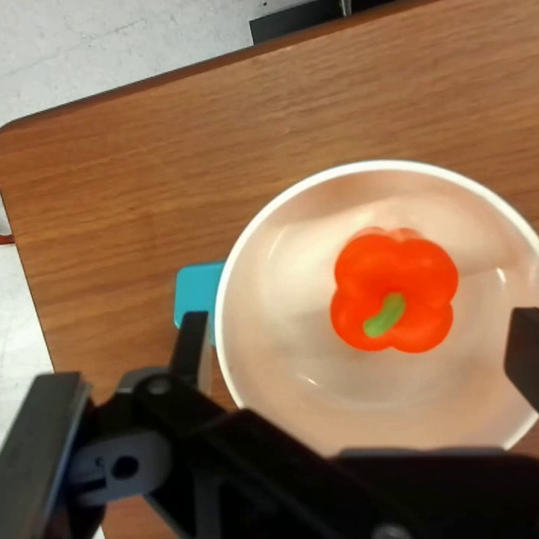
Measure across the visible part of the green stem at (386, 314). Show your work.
True size ≈ 2.0 cm
Edge pixels: (368, 336), (403, 296)
Apparent size = sqrt((403 - 368)^2 + (336 - 296)^2) = 53 px
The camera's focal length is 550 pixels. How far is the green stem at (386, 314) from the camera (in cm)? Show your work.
Distance = focal length * true size / apparent size = 550 * 2.0 / 53 = 20.8 cm
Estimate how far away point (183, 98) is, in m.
0.27
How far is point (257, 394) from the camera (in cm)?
22.7
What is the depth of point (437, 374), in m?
0.24
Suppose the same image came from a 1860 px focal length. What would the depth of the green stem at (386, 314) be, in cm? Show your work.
Distance = focal length * true size / apparent size = 1860 * 2.0 / 53 = 70.2 cm
